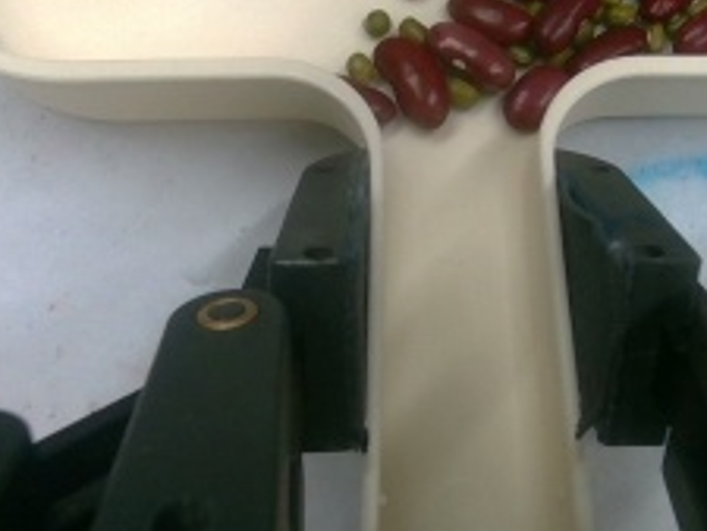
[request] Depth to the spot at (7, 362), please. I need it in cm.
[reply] 11 cm
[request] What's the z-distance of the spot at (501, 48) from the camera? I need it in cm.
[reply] 11 cm
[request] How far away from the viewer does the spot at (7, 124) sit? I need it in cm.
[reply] 12 cm
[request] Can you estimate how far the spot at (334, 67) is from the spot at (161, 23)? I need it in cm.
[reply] 3 cm
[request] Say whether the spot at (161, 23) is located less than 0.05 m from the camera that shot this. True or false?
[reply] false
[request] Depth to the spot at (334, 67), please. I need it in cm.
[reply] 11 cm
